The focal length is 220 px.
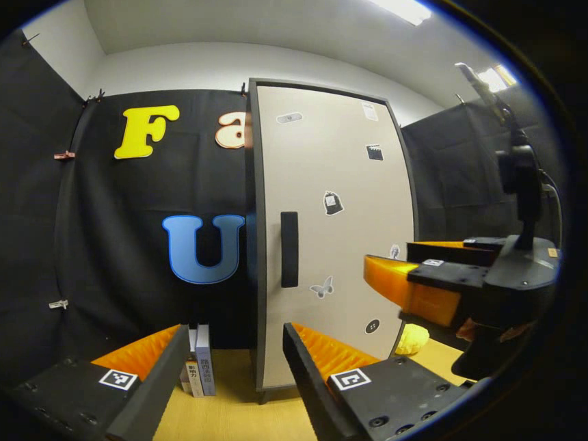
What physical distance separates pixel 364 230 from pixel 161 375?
412 mm

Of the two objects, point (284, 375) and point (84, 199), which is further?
point (84, 199)

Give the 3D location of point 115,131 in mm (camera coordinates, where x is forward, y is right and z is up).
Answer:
(647, -750, 468)

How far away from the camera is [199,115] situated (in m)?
0.806

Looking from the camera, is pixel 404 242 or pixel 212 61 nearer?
pixel 404 242

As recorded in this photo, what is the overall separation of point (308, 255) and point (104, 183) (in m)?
0.837

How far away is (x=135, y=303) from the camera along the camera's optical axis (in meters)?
0.633

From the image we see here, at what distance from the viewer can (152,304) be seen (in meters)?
0.662

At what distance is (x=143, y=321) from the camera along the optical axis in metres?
0.638

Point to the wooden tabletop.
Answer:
[223,425]

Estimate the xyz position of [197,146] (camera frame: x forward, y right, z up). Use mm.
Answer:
(788, -378, 352)

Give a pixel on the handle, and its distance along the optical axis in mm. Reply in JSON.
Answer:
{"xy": [289, 249], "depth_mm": 351}

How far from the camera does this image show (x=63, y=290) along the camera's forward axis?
0.455 m

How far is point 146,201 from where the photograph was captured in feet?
2.266

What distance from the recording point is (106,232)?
0.603m

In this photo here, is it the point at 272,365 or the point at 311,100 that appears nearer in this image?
the point at 272,365

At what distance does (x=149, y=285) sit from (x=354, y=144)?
0.854m

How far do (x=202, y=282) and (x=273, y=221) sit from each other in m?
0.543

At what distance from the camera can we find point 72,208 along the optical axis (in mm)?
533
